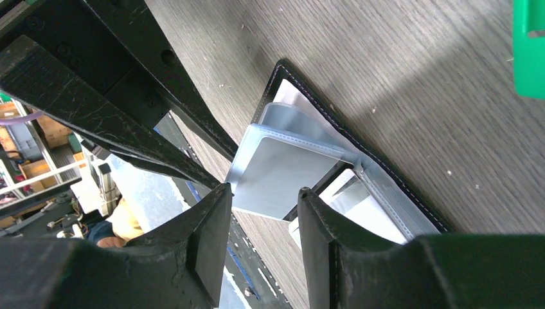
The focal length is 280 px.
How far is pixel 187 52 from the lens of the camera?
0.802 ft

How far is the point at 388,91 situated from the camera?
0.132m

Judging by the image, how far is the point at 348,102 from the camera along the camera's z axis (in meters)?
0.149

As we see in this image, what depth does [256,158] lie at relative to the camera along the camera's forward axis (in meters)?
0.149

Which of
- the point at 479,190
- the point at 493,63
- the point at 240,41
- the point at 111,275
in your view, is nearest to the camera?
the point at 111,275

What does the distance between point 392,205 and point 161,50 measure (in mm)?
138

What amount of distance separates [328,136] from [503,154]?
7.9cm

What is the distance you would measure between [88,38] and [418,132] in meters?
0.159

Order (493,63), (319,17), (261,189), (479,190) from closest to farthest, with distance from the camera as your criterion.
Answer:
(493,63)
(479,190)
(319,17)
(261,189)

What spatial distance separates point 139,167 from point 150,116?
3.5cm

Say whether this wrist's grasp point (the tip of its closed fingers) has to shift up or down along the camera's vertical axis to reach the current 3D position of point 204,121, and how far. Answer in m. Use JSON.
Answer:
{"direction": "up", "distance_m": 0.038}

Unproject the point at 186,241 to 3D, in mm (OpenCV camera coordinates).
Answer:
(-23, 23, 76)

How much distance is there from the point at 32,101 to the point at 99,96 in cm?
2.4

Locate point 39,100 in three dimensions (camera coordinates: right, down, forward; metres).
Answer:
(-0.092, -0.023, 0.111)

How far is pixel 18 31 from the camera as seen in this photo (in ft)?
0.347

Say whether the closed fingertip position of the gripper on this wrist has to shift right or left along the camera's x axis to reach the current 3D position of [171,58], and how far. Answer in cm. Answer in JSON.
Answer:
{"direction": "left", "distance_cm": 4.7}

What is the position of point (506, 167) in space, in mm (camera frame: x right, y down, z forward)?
(95, 4, 109)

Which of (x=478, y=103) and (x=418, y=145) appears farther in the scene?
(x=418, y=145)

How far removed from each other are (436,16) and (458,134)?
4.8 centimetres

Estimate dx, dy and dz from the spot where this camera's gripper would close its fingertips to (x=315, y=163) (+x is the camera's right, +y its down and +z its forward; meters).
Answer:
(0.028, -0.015, 0.000)

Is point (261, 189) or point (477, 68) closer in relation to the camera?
point (477, 68)

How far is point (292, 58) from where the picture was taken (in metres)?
0.165

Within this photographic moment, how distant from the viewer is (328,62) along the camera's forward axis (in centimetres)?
14.8

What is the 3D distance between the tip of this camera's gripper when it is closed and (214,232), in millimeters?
50

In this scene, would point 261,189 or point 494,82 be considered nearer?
point 494,82

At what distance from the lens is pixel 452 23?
0.104 meters

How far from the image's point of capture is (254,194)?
0.174 metres
